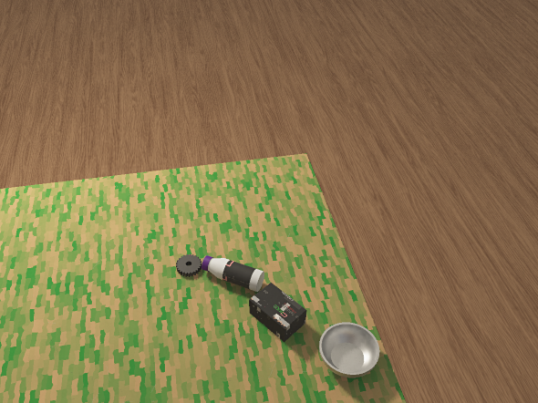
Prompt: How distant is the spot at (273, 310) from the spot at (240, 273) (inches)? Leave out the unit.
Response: 4.3

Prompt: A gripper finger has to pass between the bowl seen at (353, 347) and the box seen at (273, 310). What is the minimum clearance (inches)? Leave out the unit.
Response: 2.0

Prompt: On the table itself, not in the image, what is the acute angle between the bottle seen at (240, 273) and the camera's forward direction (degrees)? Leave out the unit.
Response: 68

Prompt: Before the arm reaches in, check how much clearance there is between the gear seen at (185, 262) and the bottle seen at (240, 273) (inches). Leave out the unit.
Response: 0.3

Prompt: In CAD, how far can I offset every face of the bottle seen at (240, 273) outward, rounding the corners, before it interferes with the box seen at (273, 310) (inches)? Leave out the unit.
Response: 0.8

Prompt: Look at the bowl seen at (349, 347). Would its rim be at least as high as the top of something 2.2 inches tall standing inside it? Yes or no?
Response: no

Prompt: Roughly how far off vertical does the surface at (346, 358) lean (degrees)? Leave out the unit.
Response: 90

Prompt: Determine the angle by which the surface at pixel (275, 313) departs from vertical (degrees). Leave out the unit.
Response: 89

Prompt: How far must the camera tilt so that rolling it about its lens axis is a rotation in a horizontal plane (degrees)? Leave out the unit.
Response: 47

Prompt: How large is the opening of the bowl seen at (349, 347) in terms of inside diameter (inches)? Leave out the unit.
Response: 3.8

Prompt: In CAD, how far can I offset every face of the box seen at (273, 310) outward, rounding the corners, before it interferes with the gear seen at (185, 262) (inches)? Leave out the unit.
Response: 5.6

